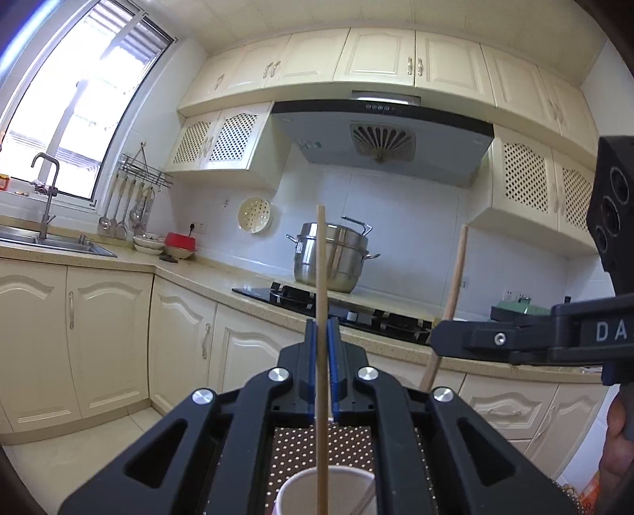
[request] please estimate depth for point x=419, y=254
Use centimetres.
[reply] 99.1cm
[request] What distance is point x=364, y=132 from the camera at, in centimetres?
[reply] 80.9cm
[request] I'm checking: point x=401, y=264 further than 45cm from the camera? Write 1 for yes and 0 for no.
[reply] 1
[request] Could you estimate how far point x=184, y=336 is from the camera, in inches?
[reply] 29.7in
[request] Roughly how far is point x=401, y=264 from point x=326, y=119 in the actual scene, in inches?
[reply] 26.2in
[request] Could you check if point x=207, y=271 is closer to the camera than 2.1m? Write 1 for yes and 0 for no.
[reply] 1
